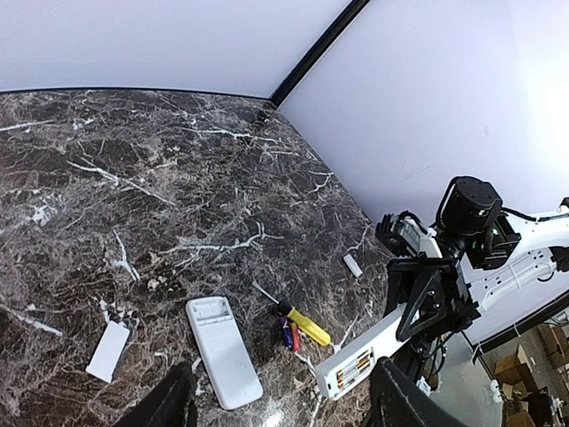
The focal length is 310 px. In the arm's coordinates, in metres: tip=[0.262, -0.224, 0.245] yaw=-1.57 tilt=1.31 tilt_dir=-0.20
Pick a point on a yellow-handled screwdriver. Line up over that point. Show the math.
Yellow-handled screwdriver: pixel (305, 326)
Spot straight below the gripper: (136, 419)
Offset right in the picture ≈ 0.201 m
Offset up in the picture ≈ 0.163 m
Picture right, in the arm's axes = (cos(yaw), sin(yaw)) = (cos(-1.57), sin(-1.57)) = (0.001, -1.000)
Picture up, in the arm's axes = (-sin(yaw), cos(yaw)) = (1.000, 0.001)
Move = offset right · picture right + offset up · picture up = 0.201 · (0.001, -1.000) + 0.163 · (1.000, 0.001) = (0.163, -0.201) m
Target = tip + move = (0.262, -0.224) + (0.163, -0.201) = (0.425, -0.425) m
Length of the move = √(0.163² + (-0.201)²) = 0.259 m
Lined up to begin with (within 0.02 m)? 0.259 ≥ 0.02, so no
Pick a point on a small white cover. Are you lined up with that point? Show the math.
Small white cover: pixel (108, 350)
Spot straight below the gripper: (136, 419)
Offset right in the picture ≈ -0.042 m
Offset up in the picture ≈ 0.060 m
Picture right, in the arm's axes = (cos(yaw), sin(yaw)) = (cos(-1.57), sin(-1.57)) = (0.001, -1.000)
Picture up, in the arm's axes = (-sin(yaw), cos(yaw)) = (1.000, 0.001)
Move = offset right · picture right + offset up · picture up = -0.042 · (0.001, -1.000) + 0.060 · (1.000, 0.001) = (0.060, 0.042) m
Target = tip + move = (0.262, -0.224) + (0.060, 0.042) = (0.322, -0.182) m
Length of the move = √(0.060² + 0.042²) = 0.073 m
Lined up (within 0.02 m)? 0.073 ≥ 0.02, so no
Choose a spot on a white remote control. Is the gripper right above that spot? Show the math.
White remote control: pixel (369, 351)
Spot straight below the gripper: (136, 419)
Offset right in the picture ≈ 0.170 m
Offset up in the picture ≈ 0.072 m
Picture right, in the arm's axes = (cos(yaw), sin(yaw)) = (cos(-1.57), sin(-1.57)) = (0.001, -1.000)
Picture up, in the arm's axes = (-sin(yaw), cos(yaw)) = (1.000, 0.001)
Move = offset right · picture right + offset up · picture up = 0.170 · (0.001, -1.000) + 0.072 · (1.000, 0.001) = (0.072, -0.170) m
Target = tip + move = (0.262, -0.224) + (0.072, -0.170) = (0.334, -0.394) m
Length of the move = √(0.072² + (-0.170)²) = 0.185 m
Lined up (within 0.02 m)? 0.185 ≥ 0.02, so no
